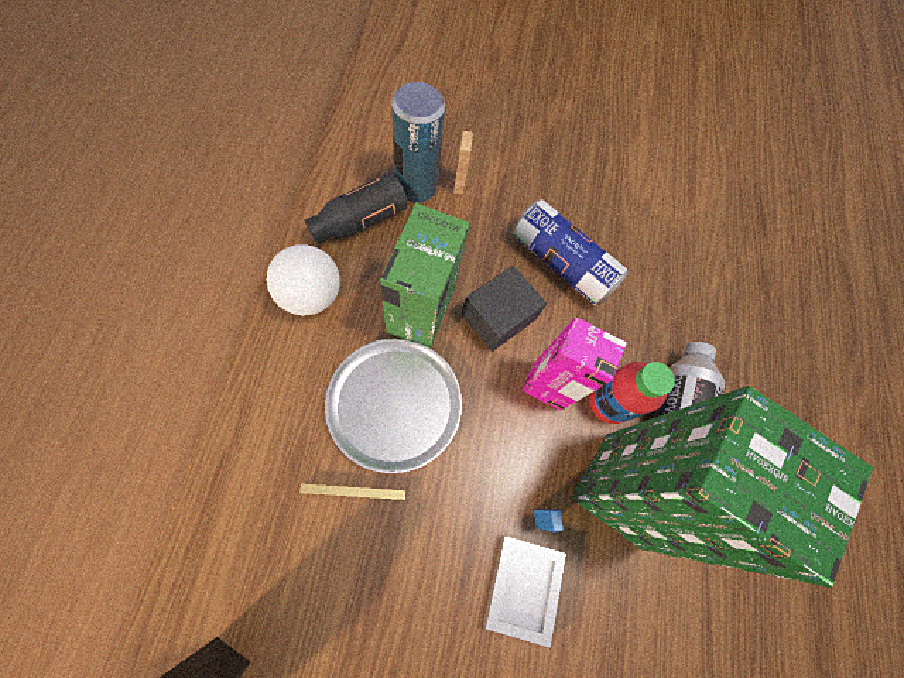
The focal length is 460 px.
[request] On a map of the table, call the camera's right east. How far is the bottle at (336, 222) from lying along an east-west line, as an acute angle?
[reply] 33°.
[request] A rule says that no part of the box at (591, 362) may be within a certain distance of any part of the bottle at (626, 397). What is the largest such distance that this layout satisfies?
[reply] 0.8 inches.
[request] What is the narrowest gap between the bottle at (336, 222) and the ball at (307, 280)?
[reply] 0.8 inches.
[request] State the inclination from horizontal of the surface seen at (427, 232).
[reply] 0°.
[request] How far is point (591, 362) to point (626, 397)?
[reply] 3.3 inches.
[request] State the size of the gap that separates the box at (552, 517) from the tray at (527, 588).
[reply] 0.6 inches.
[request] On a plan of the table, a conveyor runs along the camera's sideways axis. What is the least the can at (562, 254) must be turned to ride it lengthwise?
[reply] 43°.
